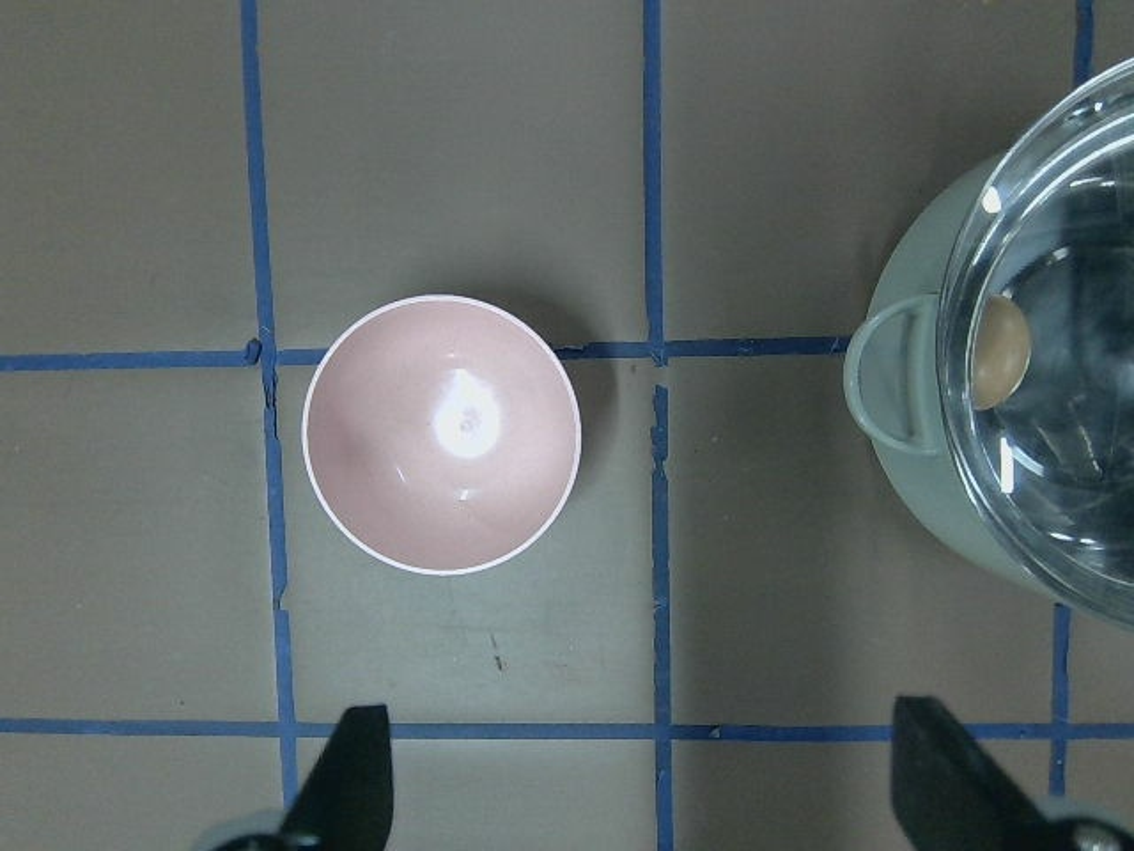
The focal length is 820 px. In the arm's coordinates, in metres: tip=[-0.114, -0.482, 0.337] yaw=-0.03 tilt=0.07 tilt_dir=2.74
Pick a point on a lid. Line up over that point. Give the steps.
Lid: at (1037, 296)
Where the gripper would land: (629, 477)
Offset right in the image ≈ 0.217 m
Offset up in the image ≈ 0.102 m
Image right, in the arm's axes = (cos(yaw), sin(yaw)) = (cos(-0.03), sin(-0.03)) = (1.000, -0.030)
Image up, in the arm's axes = (-sin(yaw), cos(yaw)) = (0.030, 1.000)
Move = offset right · image right + offset up · image up = 0.217 · (1.000, -0.030) + 0.102 · (0.030, 1.000) = (0.220, 0.095) m
Target = tip + move = (-0.114, -0.482) + (0.220, 0.095) = (0.106, -0.387) m
Length of the move = √(0.220² + 0.095²) = 0.240 m
Already lined up (within 0.02 m)? 0.240 ≥ 0.02, so no
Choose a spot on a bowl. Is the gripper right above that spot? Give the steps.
Bowl: at (443, 433)
Where the gripper would land: (629, 477)
Offset right in the image ≈ -0.112 m
Offset up in the image ≈ 0.028 m
Image right, in the arm's axes = (cos(yaw), sin(yaw)) = (cos(-0.03), sin(-0.03)) = (1.000, -0.030)
Image up, in the arm's axes = (-sin(yaw), cos(yaw)) = (0.030, 1.000)
Move = offset right · image right + offset up · image up = -0.112 · (1.000, -0.030) + 0.028 · (0.030, 1.000) = (-0.111, 0.031) m
Target = tip + move = (-0.114, -0.482) + (-0.111, 0.031) = (-0.225, -0.451) m
Length of the move = √((-0.111)² + 0.031²) = 0.115 m
Lined up (within 0.02 m)? 0.115 ≥ 0.02, so no
